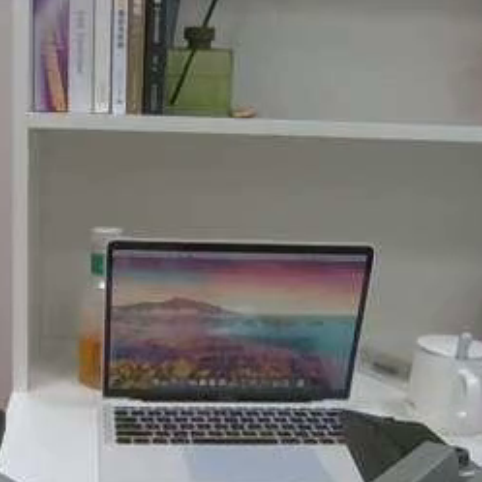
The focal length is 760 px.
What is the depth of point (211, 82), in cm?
99.8
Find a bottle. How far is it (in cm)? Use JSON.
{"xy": [84, 353], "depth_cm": 97.6}
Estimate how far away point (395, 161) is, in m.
1.156
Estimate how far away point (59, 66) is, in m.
0.937
